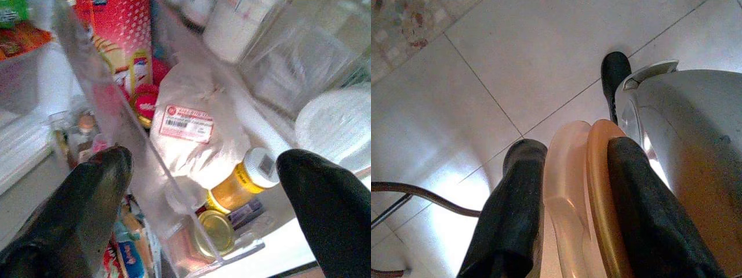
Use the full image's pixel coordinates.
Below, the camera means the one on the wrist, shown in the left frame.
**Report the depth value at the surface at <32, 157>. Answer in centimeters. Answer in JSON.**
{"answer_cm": 66.1}

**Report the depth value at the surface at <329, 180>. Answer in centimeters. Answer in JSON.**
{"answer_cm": 7.0}

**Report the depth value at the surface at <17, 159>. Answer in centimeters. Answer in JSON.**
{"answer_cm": 63.4}

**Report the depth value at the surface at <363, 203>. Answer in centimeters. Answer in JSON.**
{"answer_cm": 6.0}

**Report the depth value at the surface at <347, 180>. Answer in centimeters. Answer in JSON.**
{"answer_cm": 6.8}

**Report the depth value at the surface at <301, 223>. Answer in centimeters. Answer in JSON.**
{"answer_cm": 8.2}

